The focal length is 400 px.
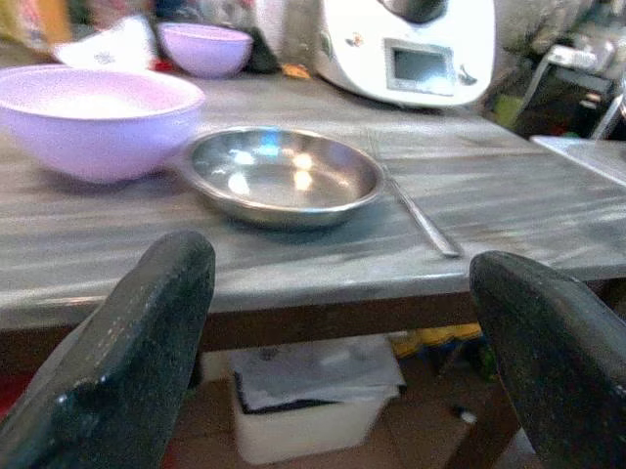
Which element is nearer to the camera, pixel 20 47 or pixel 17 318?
pixel 17 318

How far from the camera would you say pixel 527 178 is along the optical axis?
1.504 feet

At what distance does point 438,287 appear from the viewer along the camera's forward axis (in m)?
0.278

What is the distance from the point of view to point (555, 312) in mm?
69

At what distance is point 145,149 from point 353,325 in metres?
0.193

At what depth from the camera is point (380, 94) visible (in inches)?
24.05

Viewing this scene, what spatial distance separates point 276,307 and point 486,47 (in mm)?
636

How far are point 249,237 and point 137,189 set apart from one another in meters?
0.105

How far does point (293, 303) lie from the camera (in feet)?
0.818

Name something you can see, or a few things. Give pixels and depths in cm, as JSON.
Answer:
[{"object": "steel bowl", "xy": [282, 175], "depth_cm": 34.6}]

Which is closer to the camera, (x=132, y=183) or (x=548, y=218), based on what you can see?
(x=132, y=183)

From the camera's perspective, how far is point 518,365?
79 mm

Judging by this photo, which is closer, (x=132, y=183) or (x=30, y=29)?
(x=132, y=183)

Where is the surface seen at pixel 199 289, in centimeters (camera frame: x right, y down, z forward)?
(-2.7, 1.3, 8.8)

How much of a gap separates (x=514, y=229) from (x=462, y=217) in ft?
0.155

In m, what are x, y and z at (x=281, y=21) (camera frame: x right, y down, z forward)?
(-0.070, -0.405, 0.744)

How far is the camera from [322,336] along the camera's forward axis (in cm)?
28.0

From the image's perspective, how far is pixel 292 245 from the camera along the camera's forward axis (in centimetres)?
27.6
